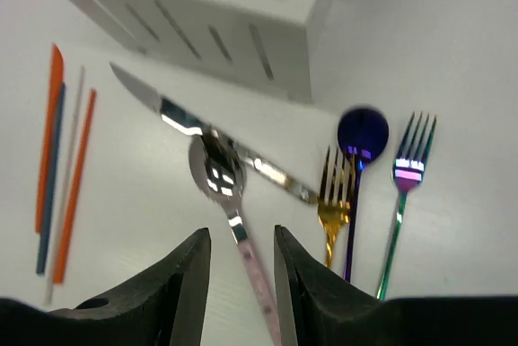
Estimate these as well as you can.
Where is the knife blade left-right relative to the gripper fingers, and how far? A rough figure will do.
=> 2in left
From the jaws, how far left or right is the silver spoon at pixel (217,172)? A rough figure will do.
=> 1in left
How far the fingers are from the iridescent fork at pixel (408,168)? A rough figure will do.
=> 7in
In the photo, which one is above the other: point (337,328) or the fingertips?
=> the fingertips
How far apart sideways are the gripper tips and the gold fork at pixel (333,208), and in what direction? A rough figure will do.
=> 3in right
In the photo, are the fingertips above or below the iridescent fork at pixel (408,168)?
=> below
